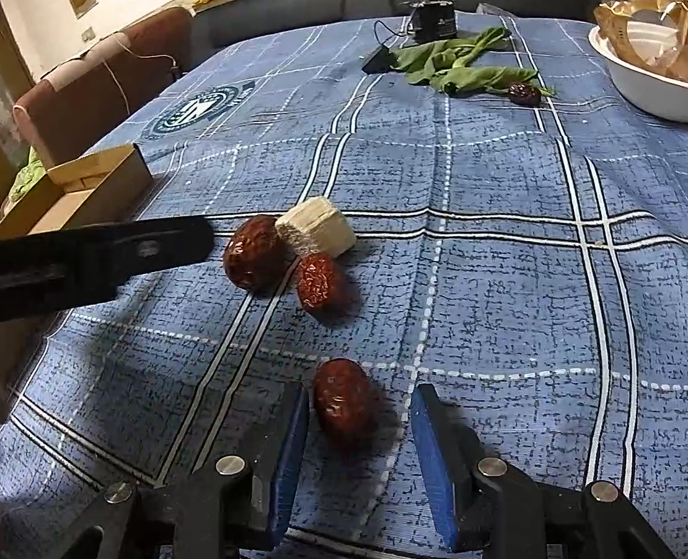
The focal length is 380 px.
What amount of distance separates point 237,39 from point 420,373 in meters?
1.649

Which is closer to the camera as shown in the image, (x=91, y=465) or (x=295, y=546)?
(x=295, y=546)

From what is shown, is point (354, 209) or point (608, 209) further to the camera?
point (354, 209)

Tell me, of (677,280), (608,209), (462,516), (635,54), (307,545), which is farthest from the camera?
(635,54)

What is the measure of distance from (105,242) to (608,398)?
0.165 meters

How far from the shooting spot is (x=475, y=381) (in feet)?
0.413

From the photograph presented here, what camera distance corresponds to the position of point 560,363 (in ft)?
0.393

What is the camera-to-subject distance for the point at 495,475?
7.0 cm

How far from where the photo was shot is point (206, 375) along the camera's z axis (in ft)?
0.509

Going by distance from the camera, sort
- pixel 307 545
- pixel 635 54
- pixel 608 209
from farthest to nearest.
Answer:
pixel 635 54 > pixel 608 209 > pixel 307 545

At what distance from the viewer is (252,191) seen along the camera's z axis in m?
0.245

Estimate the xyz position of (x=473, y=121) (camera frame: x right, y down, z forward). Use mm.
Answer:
(85, -107, 229)

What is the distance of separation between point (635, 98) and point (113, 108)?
5.814 feet

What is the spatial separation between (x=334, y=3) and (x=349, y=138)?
122.0 centimetres

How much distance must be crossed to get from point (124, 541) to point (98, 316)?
191 mm

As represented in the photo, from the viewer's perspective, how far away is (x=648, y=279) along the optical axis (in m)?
0.132

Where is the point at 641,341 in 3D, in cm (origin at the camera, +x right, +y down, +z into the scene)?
(11.7, 2.3, 11.5)

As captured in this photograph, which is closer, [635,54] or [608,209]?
[608,209]

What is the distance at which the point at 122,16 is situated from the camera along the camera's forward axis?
1.618 meters

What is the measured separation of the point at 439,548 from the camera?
8.8 centimetres

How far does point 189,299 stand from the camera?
19.0cm

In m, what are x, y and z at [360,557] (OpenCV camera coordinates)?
(0.004, 0.082, 0.091)

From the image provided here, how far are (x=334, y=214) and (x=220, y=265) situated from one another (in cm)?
7.4
